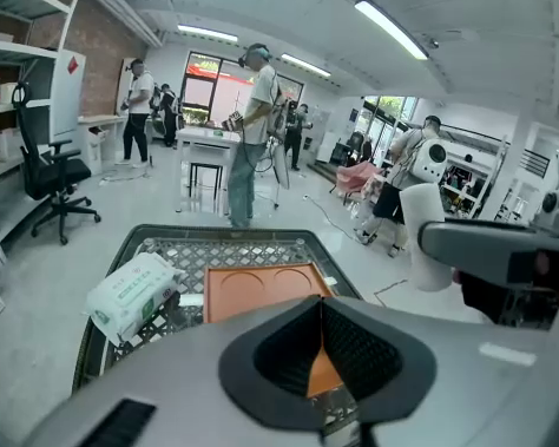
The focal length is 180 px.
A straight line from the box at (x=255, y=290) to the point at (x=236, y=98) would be 5.5 metres long.
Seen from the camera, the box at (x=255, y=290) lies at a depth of 0.3 metres.
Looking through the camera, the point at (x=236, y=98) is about 4.3 metres away.
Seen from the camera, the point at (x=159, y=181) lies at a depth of 2.3 metres.
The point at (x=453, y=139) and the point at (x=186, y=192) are 4.1 metres apart.
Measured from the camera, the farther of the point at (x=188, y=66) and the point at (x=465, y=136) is the point at (x=188, y=66).
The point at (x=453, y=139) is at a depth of 1.9 metres.
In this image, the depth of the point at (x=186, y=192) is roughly 2.2 metres.
